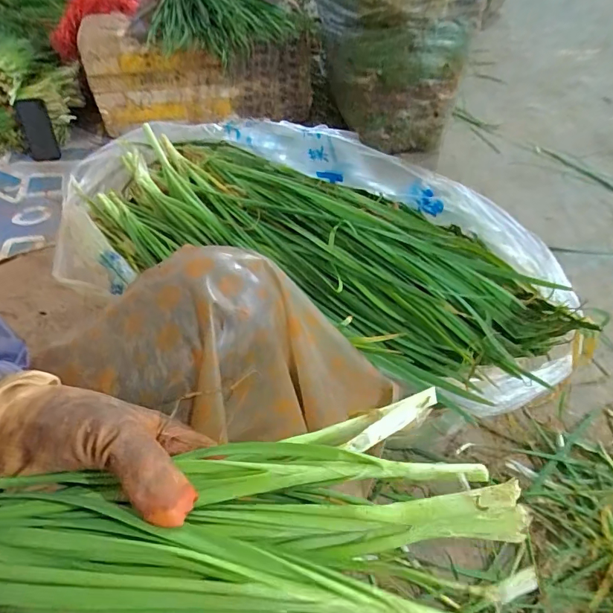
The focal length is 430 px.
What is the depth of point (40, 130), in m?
1.186
